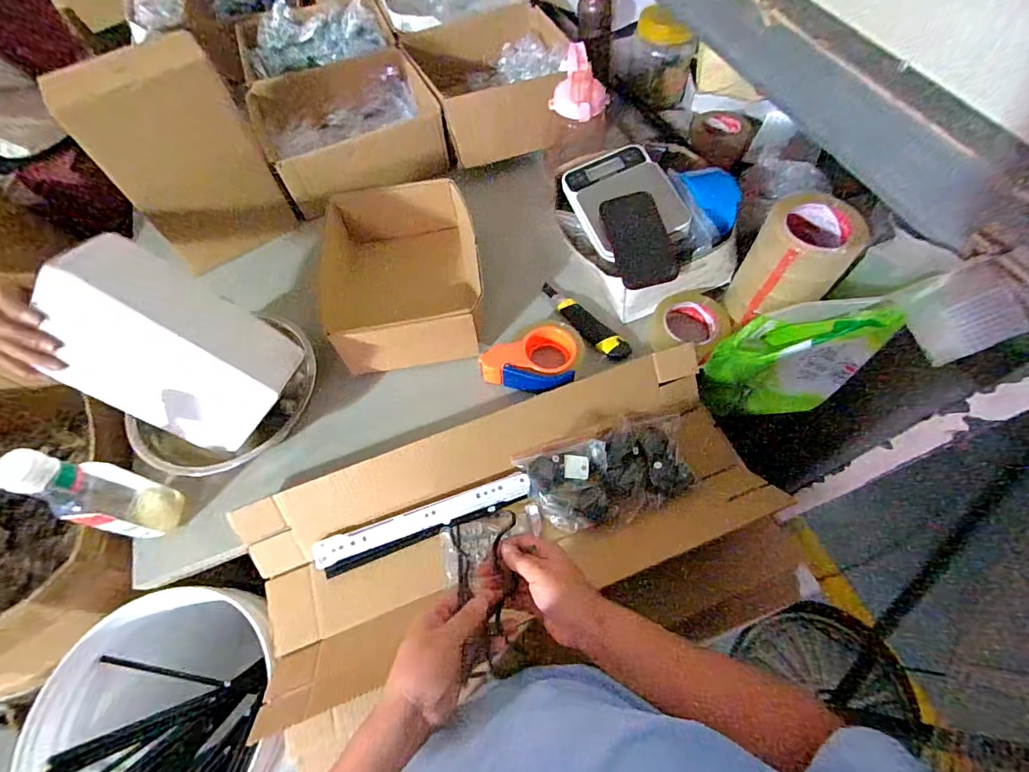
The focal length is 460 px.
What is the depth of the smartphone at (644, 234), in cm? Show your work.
Edge pixels: (626, 195), (653, 285)
Actual size across the line of sight ~ 14.2 cm
Apparent size = sqrt((653 - 626)**2 + (285 - 195)**2) = 94 px
Distance from the camera = focal length * actual size / apparent size = 460 * 14.2 / 94 = 69.5 cm
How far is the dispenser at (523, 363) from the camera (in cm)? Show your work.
Edge pixels: (483, 379), (578, 343)
Actual size across the line of sight ~ 15.1 cm
Apparent size = sqrt((578 - 483)**2 + (379 - 343)**2) = 102 px
Distance from the camera = focal length * actual size / apparent size = 460 * 15.1 / 102 = 68.1 cm
